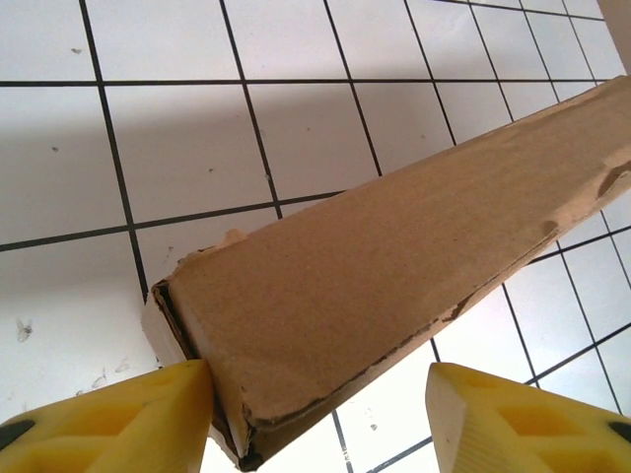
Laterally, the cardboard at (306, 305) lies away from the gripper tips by 3 mm left.
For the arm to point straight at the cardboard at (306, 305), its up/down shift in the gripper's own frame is 18 mm up.
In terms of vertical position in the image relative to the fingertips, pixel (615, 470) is further down.
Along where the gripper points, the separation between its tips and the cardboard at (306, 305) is 6 mm.
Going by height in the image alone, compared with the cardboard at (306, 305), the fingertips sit lower.
